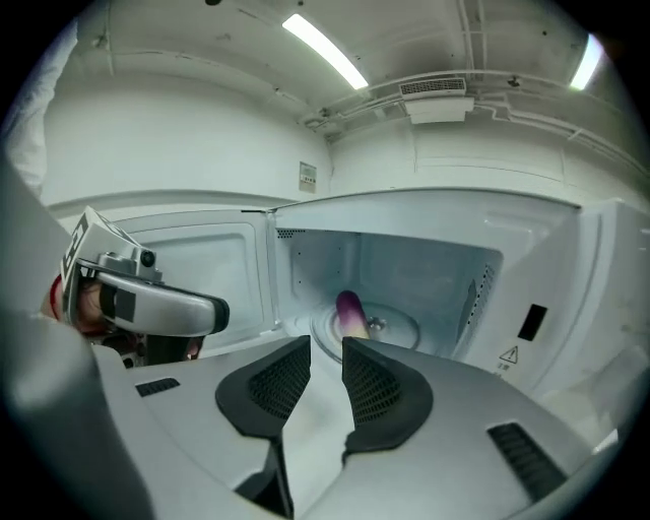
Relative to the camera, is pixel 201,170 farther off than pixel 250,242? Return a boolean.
True
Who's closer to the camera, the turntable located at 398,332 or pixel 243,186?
The turntable located at 398,332
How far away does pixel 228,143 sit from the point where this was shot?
Approx. 59.6 inches
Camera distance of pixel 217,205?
Approx. 66.0 inches
